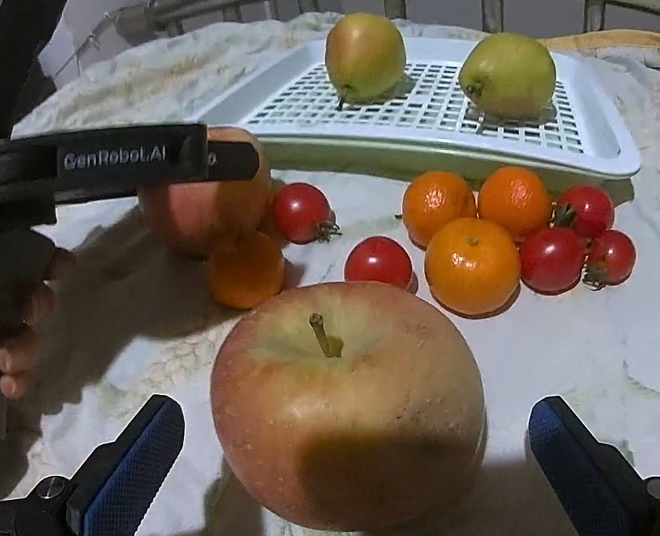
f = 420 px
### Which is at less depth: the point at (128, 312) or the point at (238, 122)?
the point at (128, 312)

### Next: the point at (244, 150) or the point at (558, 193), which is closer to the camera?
the point at (244, 150)

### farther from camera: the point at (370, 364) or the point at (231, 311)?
the point at (231, 311)

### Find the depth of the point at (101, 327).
approximately 0.194m

